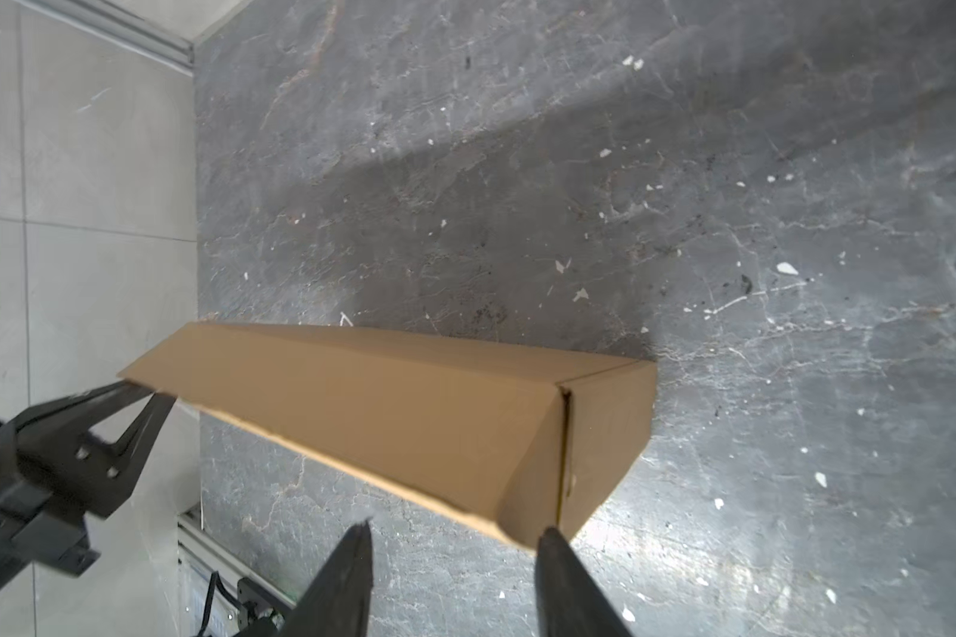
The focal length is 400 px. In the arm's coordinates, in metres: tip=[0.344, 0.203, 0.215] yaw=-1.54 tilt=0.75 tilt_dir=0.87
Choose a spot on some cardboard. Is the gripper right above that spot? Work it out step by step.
Cardboard: at (500, 432)
Where the gripper would land: (475, 532)
Error right in the picture ~ -0.004 m
Error up in the picture ~ 0.018 m
Picture right, in the arm's axes = (cos(yaw), sin(yaw)) = (cos(-1.54), sin(-1.54)) = (0.031, -1.000)
Picture up, in the arm's axes = (-sin(yaw), cos(yaw)) = (1.000, 0.031)
Move = error right * picture right + error up * picture up = -0.004 * (0.031, -1.000) + 0.018 * (1.000, 0.031) = (0.018, 0.005) m
New position = tip + move = (0.344, 0.203) + (0.018, 0.005) = (0.362, 0.208) m
Distance to move = sqrt(0.018**2 + 0.005**2) = 0.019 m
Lined up (within 0.02 m)? 0.019 < 0.02, so yes
